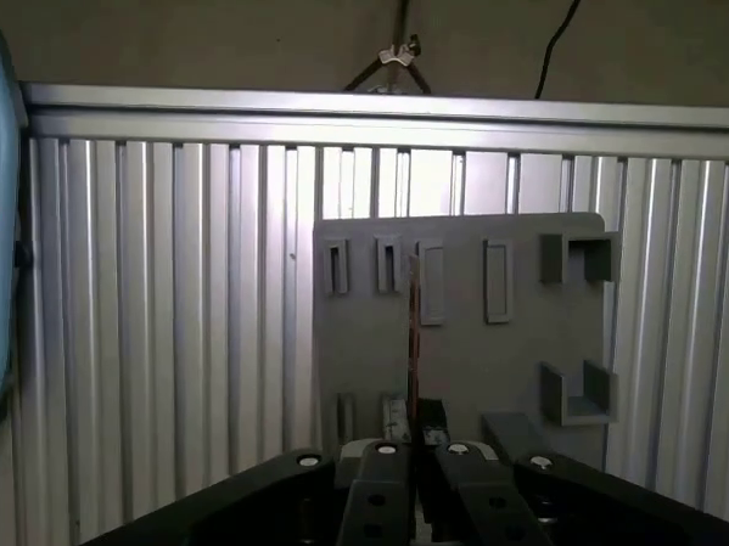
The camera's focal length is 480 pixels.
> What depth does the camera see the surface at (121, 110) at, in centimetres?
Somewhere near 33.9 cm.
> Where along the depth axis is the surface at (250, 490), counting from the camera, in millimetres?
I'd say 98 mm.
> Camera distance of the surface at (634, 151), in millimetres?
The surface at (634, 151) sits about 342 mm away.
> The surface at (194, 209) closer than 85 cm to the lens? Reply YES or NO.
YES
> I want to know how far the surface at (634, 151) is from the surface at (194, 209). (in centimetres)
I'd say 31.7 cm.
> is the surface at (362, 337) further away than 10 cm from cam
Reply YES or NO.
YES
